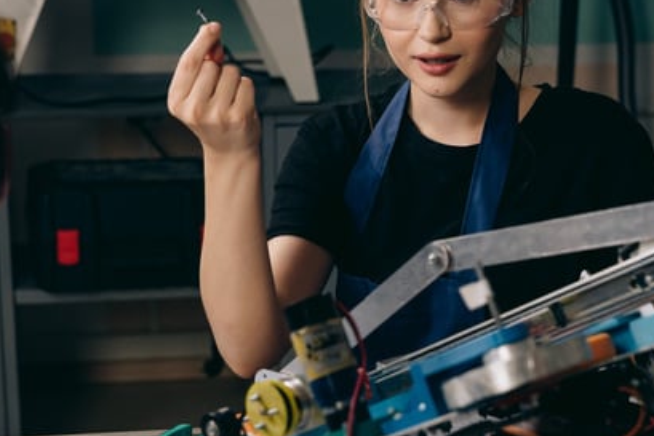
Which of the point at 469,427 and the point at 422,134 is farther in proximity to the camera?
the point at 422,134

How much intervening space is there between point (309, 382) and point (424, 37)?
2.28ft

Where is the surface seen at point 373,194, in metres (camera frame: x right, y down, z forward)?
(0.06, -0.03, 2.01)

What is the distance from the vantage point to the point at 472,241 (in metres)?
1.28

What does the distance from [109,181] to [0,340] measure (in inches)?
18.9

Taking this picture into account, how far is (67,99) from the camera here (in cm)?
384

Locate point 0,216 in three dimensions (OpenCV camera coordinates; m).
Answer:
(-0.79, 0.00, 3.69)

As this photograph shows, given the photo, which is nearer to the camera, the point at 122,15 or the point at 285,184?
the point at 285,184

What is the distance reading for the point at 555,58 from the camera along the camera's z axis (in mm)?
4350

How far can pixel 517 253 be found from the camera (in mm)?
1244

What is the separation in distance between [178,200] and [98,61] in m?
0.69

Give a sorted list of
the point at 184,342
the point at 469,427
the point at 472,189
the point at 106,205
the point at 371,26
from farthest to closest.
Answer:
the point at 184,342
the point at 106,205
the point at 371,26
the point at 472,189
the point at 469,427

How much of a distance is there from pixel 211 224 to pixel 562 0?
261 centimetres

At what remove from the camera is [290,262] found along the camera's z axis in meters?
1.95

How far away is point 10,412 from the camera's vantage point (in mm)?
3828

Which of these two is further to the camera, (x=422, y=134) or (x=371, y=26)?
(x=371, y=26)

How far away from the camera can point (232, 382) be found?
4368mm

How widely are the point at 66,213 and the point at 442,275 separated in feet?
8.38

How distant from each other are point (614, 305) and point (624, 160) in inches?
32.8

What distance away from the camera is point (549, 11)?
4320 mm

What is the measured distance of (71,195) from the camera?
375cm

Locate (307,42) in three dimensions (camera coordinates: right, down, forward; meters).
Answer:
(-0.05, -0.45, 3.89)

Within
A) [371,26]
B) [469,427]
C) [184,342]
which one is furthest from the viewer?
[184,342]
